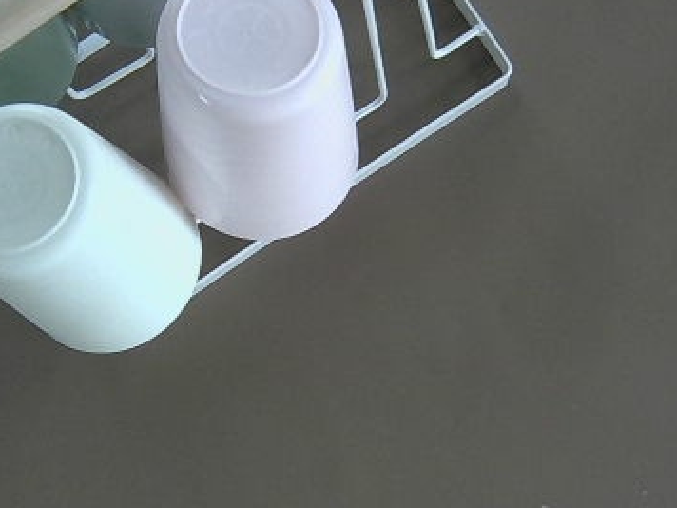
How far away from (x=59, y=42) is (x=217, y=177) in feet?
0.309

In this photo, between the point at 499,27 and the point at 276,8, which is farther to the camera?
the point at 499,27

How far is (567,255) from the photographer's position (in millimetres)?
421

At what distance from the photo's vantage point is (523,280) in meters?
0.421

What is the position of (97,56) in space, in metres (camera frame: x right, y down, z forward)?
(-0.119, -0.097, 0.446)

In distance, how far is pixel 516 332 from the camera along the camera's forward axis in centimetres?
41.7

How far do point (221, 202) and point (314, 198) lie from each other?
0.034 m

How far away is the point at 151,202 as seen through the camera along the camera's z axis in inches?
12.10

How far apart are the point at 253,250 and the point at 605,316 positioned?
169 millimetres

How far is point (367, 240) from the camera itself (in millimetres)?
428

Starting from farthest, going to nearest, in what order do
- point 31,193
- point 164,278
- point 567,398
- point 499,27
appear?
point 499,27 → point 567,398 → point 164,278 → point 31,193

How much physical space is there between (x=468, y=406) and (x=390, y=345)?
0.153 ft

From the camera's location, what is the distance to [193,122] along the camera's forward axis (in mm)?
284

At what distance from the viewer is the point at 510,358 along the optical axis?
1.364 feet

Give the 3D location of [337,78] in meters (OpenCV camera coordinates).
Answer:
(0.000, -0.055, 0.286)

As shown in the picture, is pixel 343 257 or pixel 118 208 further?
pixel 343 257

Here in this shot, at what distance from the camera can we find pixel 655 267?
16.46 inches

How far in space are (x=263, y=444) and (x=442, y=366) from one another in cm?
9.3

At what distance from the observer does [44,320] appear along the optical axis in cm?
30.6

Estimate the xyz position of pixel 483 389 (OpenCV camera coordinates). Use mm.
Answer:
(69, 64, 414)

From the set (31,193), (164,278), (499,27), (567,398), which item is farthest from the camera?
(499,27)

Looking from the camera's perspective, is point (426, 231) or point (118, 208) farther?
point (426, 231)

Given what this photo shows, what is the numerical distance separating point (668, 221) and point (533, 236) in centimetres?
6.3
